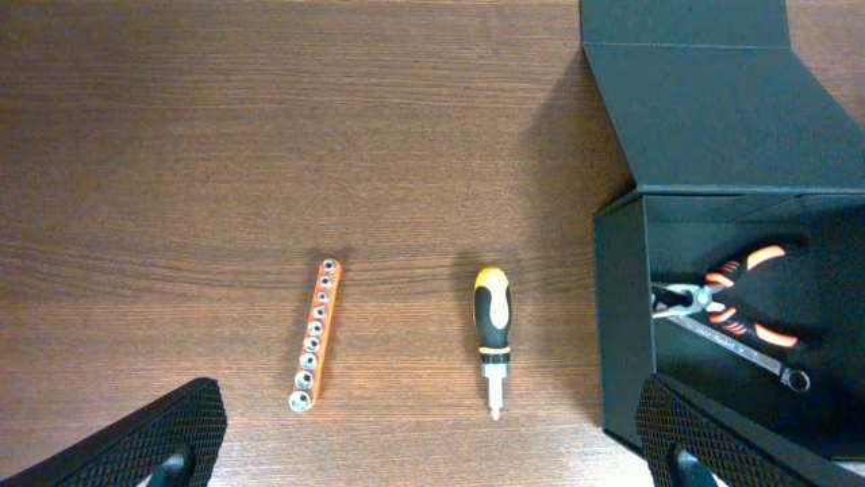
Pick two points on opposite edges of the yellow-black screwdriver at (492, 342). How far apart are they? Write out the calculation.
Real size ~ 12.0 cm
Edges: (492, 268), (492, 417)
Size in the image = 417 - 268 = 149 px
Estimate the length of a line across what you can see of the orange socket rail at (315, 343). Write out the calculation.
Real size ~ 12.0 cm
Edges: (300, 412), (335, 260)
Size in the image = sqrt((335 - 300)**2 + (412 - 260)**2) = 156 px
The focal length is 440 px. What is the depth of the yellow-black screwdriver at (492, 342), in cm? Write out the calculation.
Distance from the camera = focal length * real size / size in the image = 440 * 12.0 / 149 = 35.4 cm
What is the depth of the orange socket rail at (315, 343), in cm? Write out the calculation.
Distance from the camera = focal length * real size / size in the image = 440 * 12.0 / 156 = 33.8 cm
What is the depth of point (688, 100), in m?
0.367
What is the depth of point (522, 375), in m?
0.364
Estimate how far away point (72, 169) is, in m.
0.381
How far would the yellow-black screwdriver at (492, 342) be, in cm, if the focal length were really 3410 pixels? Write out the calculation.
Distance from the camera = focal length * real size / size in the image = 3410 * 12.0 / 149 = 274.6 cm
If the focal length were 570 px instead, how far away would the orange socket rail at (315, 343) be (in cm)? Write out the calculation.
Distance from the camera = focal length * real size / size in the image = 570 * 12.0 / 156 = 43.8 cm
